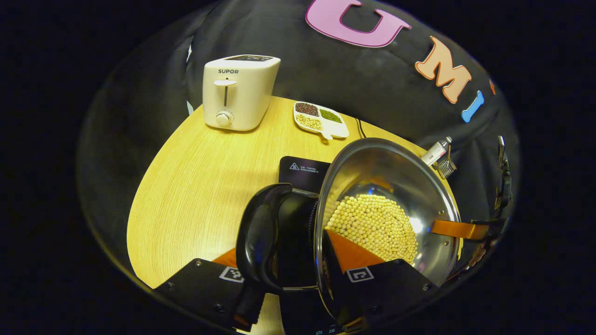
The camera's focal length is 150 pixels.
Q: Report the depth value at the point at (x=354, y=222).
(a) 0.267 m
(b) 0.169 m
A: b
Q: please estimate depth for the point at (x=357, y=164)
(a) 0.581 m
(b) 0.166 m
(c) 0.311 m
(d) 0.089 m
A: b
Q: Which is the more faraway one, the point at (x=381, y=157) or the point at (x=281, y=90)?
(a) the point at (x=381, y=157)
(b) the point at (x=281, y=90)
A: b
Q: I want to know how far the point at (x=374, y=219) is from the camera.
(a) 0.297 m
(b) 0.176 m
A: b
Q: Please compute the straight-line distance between the point at (x=410, y=237) and the point at (x=357, y=164).
(a) 0.104 m
(b) 0.282 m
(c) 0.063 m
(d) 0.171 m
A: d
